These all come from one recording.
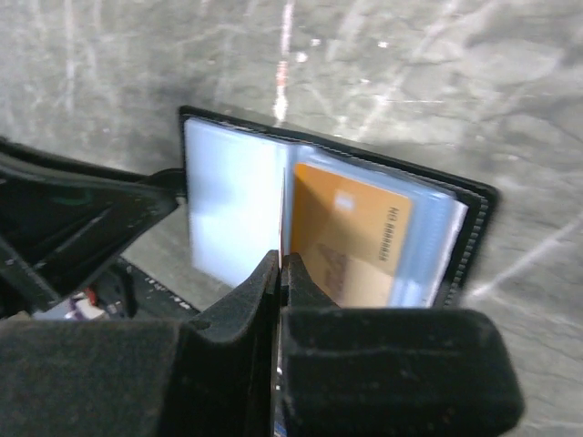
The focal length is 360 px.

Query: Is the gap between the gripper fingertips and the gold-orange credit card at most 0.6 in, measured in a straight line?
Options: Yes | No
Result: No
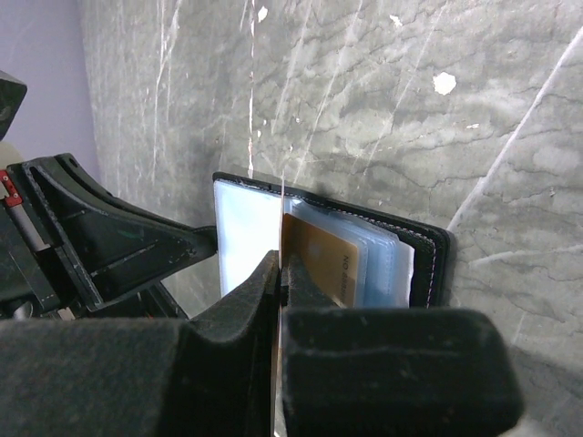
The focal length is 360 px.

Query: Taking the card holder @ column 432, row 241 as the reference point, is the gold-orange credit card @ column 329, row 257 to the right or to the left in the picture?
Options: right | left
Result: left
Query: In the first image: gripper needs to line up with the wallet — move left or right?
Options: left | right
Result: right
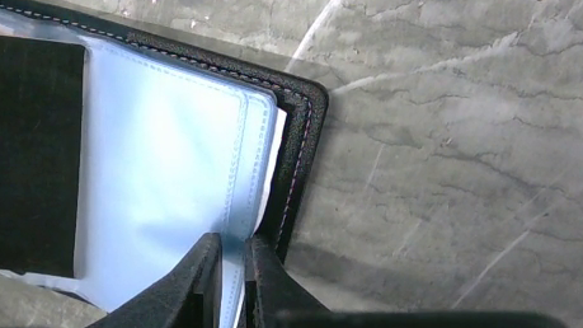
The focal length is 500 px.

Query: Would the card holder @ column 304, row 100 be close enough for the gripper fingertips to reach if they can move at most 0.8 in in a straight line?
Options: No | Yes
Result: No
